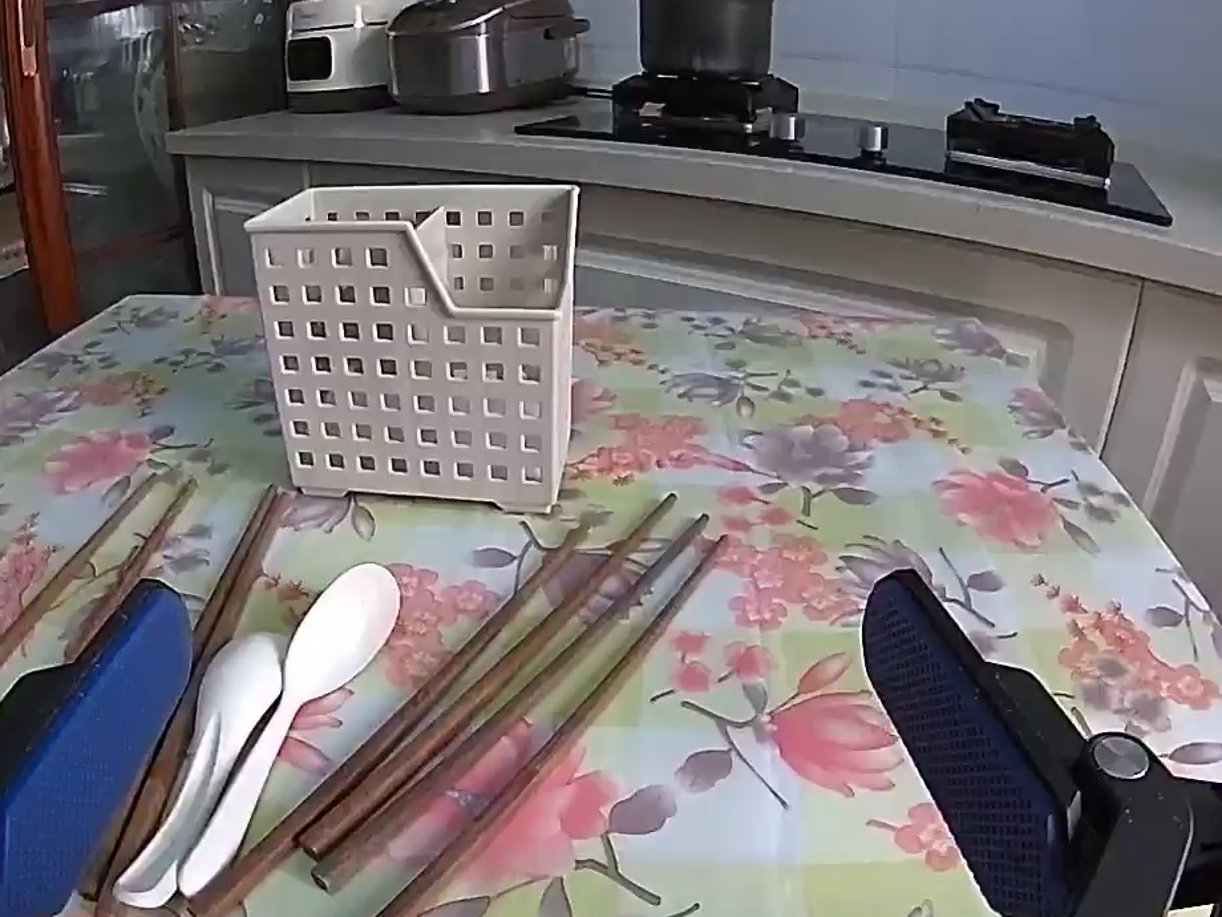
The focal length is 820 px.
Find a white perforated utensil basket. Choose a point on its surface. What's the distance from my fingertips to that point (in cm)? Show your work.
Where the fingertips would meet: pixel (535, 587), depth ≈ 12.9 cm
White perforated utensil basket: pixel (416, 306), depth ≈ 37.0 cm
Forward = object depth − fingertip depth = 37.0 − 12.9 = 24.1 cm
Right of the fingertips ≈ -5.2 cm
Down from the fingertips ≈ -6.1 cm
Straight-line distance = √(forward² + right² + down²) = √(24.1² + (-5.2)² + (-6.1)²) = 25.4 cm
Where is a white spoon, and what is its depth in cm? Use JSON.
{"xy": [239, 685], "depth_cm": 27.7}
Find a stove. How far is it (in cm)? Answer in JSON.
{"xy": [1057, 162], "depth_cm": 80.1}
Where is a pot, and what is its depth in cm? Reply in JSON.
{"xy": [704, 12], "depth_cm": 100.5}
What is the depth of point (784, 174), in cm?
78.3
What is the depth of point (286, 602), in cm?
34.6
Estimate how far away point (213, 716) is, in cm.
26.3
